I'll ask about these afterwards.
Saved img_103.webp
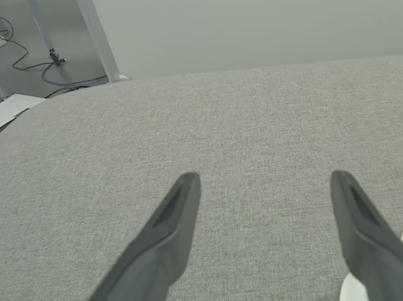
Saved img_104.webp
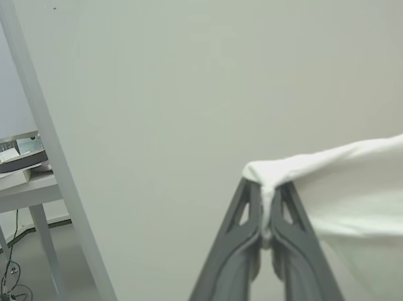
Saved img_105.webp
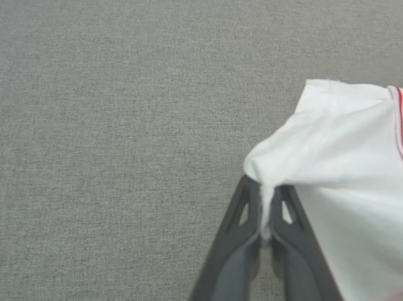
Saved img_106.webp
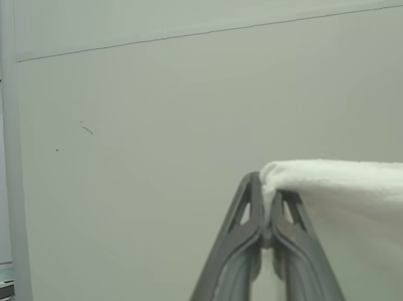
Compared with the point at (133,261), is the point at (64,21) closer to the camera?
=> nope
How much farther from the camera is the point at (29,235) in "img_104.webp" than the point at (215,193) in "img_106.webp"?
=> 2083 mm
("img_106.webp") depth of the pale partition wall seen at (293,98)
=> 518 mm
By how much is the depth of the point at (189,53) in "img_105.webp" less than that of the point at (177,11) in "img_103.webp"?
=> 283 mm
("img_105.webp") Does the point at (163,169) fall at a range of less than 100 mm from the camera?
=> nope
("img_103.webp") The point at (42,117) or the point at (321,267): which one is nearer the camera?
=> the point at (321,267)
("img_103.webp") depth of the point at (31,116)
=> 390 mm
